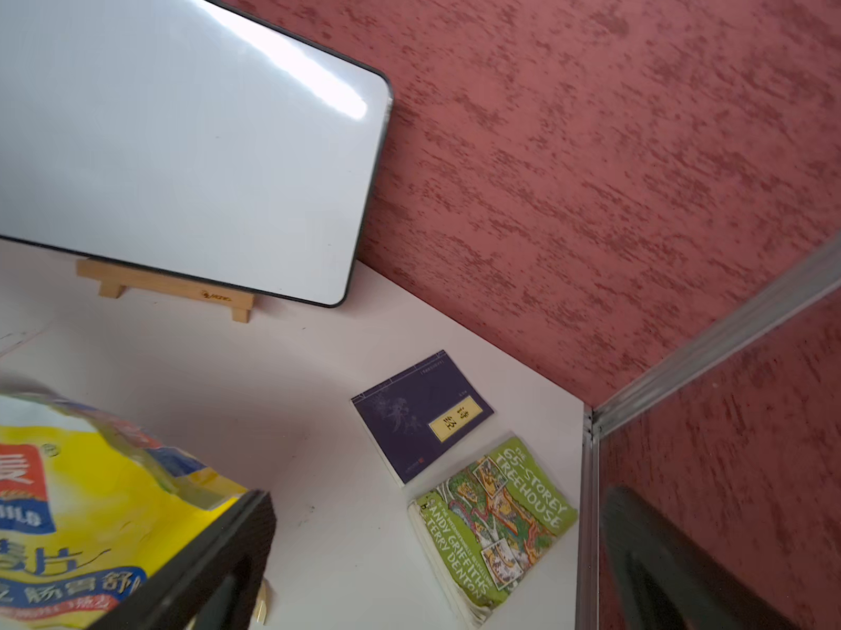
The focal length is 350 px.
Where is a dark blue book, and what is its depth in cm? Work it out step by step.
Position in the image: (423, 408)
Opposite edges: (390, 378), (448, 449)
Apparent size = sqrt((448 - 390)**2 + (449 - 378)**2) = 92 px
True size ~ 12.7 cm
Distance = focal length * true size / apparent size = 350 * 12.7 / 92 = 48.3 cm
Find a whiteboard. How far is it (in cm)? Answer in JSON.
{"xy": [174, 138], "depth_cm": 40.7}
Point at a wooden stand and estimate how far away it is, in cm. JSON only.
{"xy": [115, 276], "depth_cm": 42.7}
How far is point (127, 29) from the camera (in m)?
0.364
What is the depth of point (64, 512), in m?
0.192
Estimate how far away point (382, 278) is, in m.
0.674
